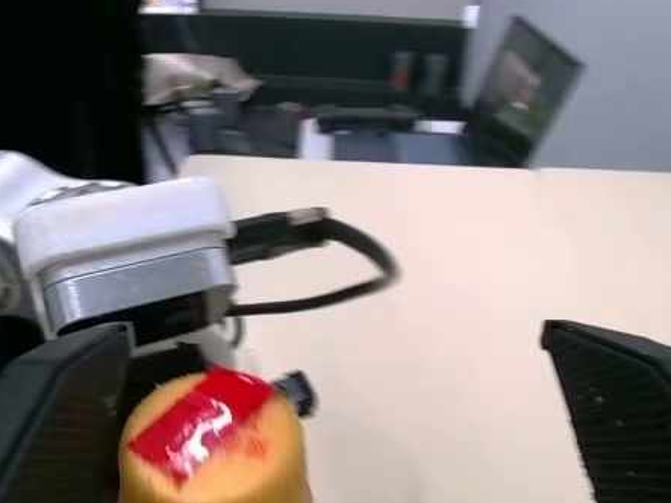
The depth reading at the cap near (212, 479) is 8 cm.
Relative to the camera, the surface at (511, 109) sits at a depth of 101 cm.
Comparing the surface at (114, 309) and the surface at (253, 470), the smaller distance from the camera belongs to the surface at (253, 470).
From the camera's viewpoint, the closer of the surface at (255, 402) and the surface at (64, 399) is the surface at (64, 399).
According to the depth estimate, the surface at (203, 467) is 8 cm from the camera.
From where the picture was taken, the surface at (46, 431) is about 6 cm away.
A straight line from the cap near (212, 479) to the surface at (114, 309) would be 5 cm long.
